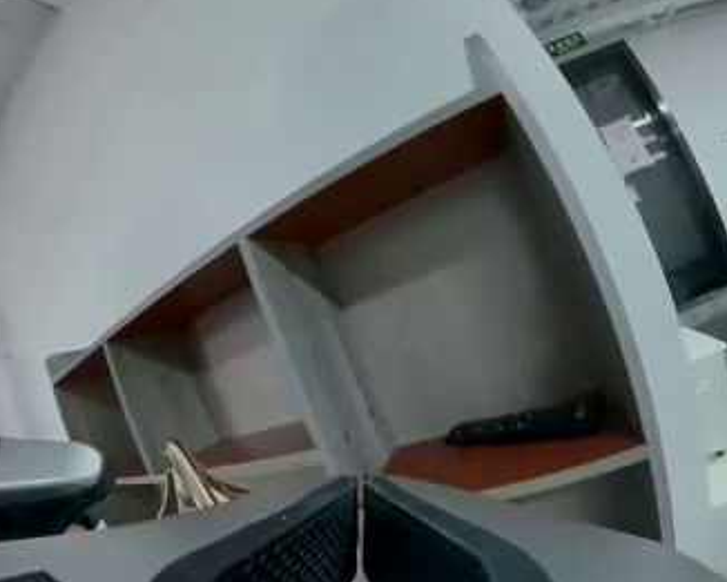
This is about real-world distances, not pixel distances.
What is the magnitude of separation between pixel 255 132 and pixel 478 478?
0.520 meters

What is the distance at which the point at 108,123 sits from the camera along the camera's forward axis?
2.119ft

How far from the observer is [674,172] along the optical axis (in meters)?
2.272

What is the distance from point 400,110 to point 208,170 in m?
0.322

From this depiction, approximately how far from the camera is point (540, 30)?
7.119 feet

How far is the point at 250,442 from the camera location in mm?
422

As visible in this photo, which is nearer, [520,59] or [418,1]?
[520,59]

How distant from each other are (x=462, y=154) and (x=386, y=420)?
31.6 cm

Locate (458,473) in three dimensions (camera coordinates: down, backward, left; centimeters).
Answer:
(16.5, -27.3, -8.5)

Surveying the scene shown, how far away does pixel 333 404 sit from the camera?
1.066ft

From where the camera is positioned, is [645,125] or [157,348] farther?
[645,125]

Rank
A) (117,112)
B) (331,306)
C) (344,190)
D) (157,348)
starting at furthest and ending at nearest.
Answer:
1. (117,112)
2. (157,348)
3. (331,306)
4. (344,190)

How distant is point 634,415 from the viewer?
0.652ft

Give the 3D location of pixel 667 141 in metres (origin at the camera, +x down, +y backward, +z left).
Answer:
(-1.383, -2.275, -2.727)

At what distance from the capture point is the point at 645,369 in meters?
0.289

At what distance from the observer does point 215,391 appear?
0.520m

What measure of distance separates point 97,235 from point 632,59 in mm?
4118

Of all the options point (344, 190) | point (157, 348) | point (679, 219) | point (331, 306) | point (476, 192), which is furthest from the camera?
point (679, 219)

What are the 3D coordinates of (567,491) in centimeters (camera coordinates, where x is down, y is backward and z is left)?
(23.5, -32.2, -24.0)

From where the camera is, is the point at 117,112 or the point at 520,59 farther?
the point at 117,112

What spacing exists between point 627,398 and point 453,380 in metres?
0.191

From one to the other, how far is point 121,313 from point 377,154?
659 mm

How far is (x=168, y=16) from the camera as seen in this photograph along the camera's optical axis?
0.569 metres
